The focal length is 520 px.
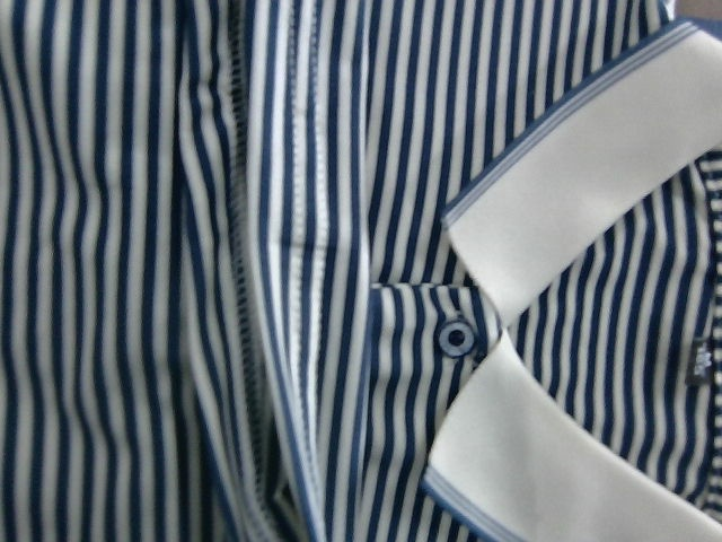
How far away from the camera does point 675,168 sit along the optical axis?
157mm

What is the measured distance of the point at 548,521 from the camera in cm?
15.7

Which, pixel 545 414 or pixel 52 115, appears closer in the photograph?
pixel 52 115

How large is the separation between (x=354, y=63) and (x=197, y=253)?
0.067 meters

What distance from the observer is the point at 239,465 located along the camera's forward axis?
14.0 centimetres

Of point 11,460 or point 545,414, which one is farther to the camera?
point 545,414

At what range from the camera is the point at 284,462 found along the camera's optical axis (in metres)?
0.136

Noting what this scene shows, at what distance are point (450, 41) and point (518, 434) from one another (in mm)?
117

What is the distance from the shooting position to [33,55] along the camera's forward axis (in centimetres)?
13.2

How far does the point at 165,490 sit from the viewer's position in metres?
0.140

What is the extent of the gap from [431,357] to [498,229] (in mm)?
42

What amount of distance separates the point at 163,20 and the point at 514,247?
11.4cm

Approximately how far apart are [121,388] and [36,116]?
7.3 cm

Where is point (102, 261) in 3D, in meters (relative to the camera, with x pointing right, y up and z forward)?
(-0.068, 0.002, 0.136)

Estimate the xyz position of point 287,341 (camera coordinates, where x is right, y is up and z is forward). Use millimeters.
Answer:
(-20, -19, 137)

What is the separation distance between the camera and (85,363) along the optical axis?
13.6 cm

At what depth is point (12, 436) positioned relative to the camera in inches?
5.24

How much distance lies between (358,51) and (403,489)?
0.126 meters

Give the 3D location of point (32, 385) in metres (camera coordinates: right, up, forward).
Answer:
(-0.085, -0.030, 0.134)

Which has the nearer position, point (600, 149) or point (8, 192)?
point (8, 192)

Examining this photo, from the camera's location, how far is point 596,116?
5.91 inches
